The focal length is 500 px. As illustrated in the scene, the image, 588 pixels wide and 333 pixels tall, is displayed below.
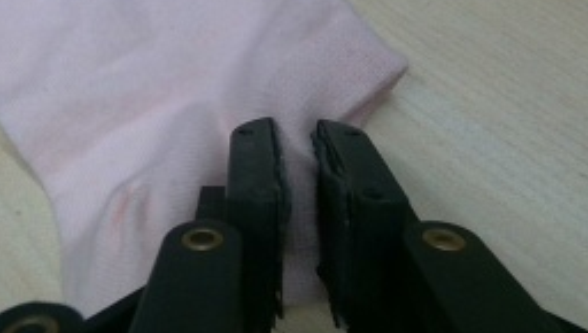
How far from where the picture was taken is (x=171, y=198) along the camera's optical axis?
88 mm

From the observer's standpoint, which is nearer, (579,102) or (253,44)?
(253,44)

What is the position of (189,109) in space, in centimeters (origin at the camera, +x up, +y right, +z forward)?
(1.1, -2.1, 9.7)

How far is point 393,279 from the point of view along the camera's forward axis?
0.247ft

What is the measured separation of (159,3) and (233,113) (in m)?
0.04

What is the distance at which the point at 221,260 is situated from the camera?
0.07 m

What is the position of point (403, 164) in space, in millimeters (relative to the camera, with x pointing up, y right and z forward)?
(1, 25, 118)

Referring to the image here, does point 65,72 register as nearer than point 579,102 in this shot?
Yes

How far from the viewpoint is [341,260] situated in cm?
7.6

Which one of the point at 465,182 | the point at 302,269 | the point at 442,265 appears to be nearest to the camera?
the point at 442,265

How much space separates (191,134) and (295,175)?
0.02 metres

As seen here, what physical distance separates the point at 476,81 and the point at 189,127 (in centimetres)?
7.1

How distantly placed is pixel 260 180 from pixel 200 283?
21 mm

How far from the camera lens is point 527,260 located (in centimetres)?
11.4

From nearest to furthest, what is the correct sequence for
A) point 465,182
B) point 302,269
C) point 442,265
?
point 442,265, point 302,269, point 465,182

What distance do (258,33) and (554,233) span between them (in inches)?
3.06

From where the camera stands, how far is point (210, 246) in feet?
0.22

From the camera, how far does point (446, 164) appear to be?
0.389 ft

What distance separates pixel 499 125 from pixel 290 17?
0.06 m

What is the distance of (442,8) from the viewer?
127mm

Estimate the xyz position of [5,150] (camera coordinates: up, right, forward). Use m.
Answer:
(0.004, -0.069, 0.114)

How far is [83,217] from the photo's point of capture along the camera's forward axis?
9.4cm

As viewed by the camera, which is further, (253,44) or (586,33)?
(586,33)
